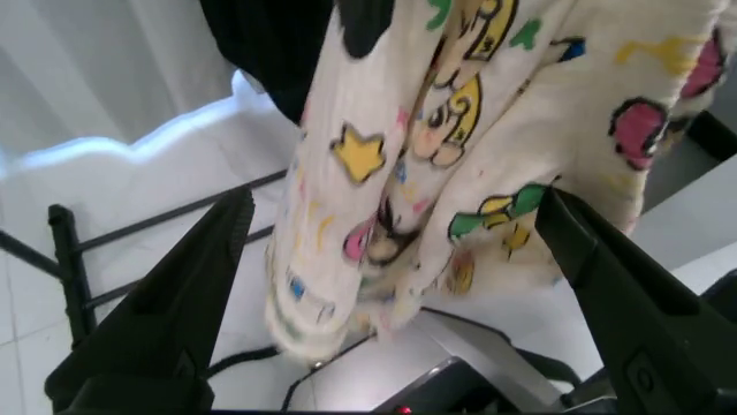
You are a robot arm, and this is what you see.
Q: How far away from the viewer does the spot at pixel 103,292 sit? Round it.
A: 31 inches.
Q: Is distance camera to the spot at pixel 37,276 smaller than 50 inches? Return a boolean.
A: True
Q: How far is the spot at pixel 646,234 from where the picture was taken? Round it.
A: 31 inches.
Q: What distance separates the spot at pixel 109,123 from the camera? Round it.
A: Maybe 39 inches.
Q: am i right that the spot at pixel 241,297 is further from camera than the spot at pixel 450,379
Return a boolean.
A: True
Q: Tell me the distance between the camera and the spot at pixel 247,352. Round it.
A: That's 30 inches.
